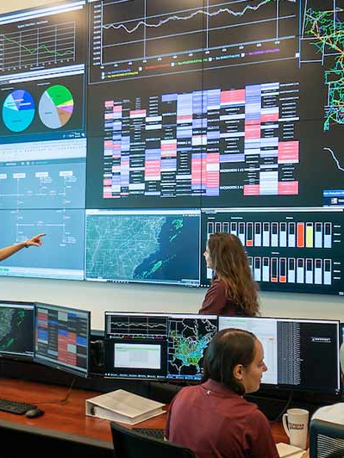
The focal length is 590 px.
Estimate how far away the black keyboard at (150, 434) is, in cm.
226.0
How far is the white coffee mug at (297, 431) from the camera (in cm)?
216.2
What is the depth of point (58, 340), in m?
2.805
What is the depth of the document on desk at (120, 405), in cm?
249.8
